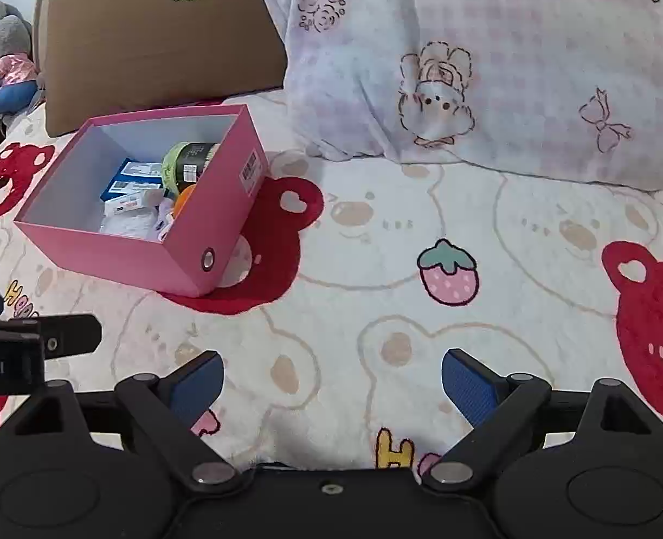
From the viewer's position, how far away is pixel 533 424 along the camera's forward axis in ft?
0.240

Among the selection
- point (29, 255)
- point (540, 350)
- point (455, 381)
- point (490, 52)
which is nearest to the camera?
point (455, 381)

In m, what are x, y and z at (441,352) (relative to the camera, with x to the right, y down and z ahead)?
(0.101, 0.076, 0.356)

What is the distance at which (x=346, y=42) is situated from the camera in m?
0.441

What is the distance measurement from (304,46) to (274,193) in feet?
0.651

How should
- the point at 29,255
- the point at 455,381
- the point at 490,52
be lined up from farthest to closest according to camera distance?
the point at 29,255 → the point at 490,52 → the point at 455,381

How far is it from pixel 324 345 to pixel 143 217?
0.290 metres

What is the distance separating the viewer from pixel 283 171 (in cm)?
51.4

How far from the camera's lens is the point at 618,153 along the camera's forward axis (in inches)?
15.00

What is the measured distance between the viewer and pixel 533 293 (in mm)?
372

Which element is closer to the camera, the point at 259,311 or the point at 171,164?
the point at 259,311

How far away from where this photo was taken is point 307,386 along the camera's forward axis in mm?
356

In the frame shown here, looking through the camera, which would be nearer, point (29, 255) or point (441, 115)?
point (441, 115)

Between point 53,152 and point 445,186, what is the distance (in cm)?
72.9

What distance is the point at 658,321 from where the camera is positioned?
1.045ft

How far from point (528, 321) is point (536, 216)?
134 mm

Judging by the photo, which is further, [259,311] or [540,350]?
[259,311]

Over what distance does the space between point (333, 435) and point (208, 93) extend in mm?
559

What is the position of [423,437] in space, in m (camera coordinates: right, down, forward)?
(0.076, 0.139, 0.310)

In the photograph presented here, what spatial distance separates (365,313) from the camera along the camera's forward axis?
391 mm

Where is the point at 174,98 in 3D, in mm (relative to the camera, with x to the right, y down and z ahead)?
(-272, -295, 618)

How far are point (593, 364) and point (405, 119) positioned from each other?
1.122ft

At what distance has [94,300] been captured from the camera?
44.6 cm
